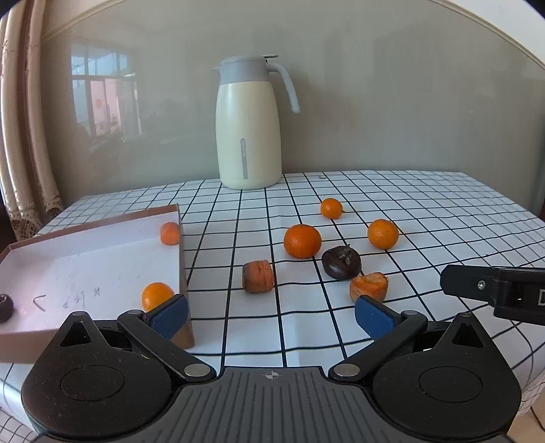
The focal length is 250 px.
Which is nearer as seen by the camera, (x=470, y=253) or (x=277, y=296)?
(x=277, y=296)

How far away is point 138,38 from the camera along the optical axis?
414mm

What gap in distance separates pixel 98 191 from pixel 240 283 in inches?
23.02

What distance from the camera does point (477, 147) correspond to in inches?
23.01

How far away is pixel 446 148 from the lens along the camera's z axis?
0.589m

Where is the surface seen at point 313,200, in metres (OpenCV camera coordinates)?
(0.072, -0.060, 0.438)

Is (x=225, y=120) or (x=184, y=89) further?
(x=184, y=89)

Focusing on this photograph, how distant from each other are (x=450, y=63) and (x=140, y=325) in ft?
2.809

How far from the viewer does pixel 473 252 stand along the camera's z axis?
0.885 feet

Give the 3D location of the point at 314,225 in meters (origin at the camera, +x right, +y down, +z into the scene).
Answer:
(0.061, -0.014, 0.360)

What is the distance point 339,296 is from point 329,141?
0.452 meters

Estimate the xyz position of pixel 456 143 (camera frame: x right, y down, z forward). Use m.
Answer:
(0.553, -0.275, 0.580)

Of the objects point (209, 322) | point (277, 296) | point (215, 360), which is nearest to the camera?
point (215, 360)

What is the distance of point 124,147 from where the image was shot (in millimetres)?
543

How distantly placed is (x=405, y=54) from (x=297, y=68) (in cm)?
30.1

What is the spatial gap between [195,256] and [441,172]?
2.230 feet

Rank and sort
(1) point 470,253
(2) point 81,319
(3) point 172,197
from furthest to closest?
(3) point 172,197, (1) point 470,253, (2) point 81,319

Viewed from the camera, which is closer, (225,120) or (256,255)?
(256,255)

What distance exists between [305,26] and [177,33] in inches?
11.74

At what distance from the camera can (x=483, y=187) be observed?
1.638 ft

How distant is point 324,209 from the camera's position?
36.8cm

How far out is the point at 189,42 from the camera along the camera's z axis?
0.441 m

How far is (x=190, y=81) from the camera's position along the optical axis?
488 millimetres
